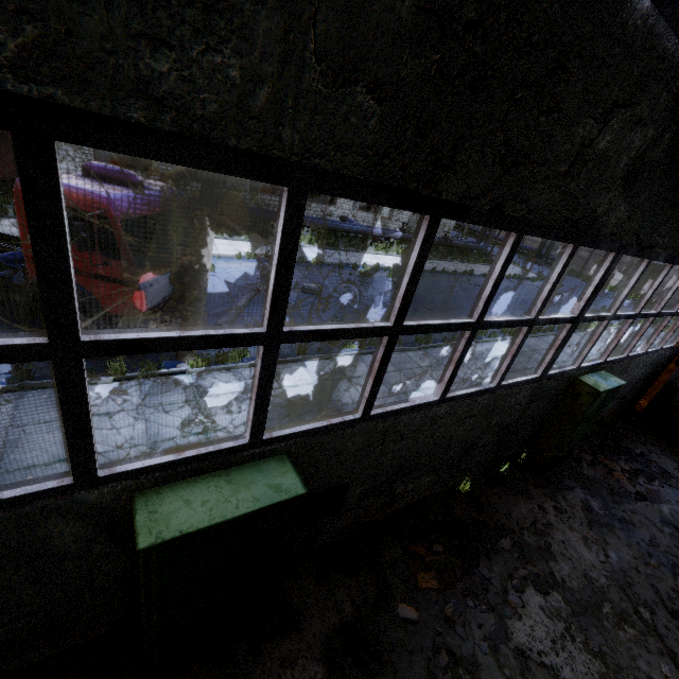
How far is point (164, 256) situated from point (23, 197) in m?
6.39

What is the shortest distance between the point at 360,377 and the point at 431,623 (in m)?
5.93

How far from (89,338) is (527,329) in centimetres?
505

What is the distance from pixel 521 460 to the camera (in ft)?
26.1

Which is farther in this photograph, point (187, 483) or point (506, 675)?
point (506, 675)

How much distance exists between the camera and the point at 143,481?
8.96ft

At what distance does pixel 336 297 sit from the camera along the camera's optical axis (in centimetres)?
1502

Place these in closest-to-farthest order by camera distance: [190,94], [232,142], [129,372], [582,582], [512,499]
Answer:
[190,94] → [232,142] → [582,582] → [512,499] → [129,372]

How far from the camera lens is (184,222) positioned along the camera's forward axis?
19188 millimetres

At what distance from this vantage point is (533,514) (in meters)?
6.79

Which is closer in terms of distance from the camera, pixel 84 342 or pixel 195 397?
pixel 84 342

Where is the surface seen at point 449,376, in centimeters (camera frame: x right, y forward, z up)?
(143, 443, -48)

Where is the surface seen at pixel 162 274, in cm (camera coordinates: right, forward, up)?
(-376, 723, 139)

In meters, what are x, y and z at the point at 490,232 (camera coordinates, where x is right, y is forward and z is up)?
(14.88, 33.41, 10.49)

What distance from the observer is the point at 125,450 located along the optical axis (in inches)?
235

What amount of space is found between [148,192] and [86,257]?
1.86m

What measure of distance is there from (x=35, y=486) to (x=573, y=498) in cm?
920

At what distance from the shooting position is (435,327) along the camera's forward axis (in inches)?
146

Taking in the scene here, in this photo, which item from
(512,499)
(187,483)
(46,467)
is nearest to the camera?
(187,483)

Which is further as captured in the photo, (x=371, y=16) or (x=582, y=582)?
(x=582, y=582)

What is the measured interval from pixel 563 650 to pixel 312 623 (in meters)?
3.60

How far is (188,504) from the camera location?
2752 millimetres

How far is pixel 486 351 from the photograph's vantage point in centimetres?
1362
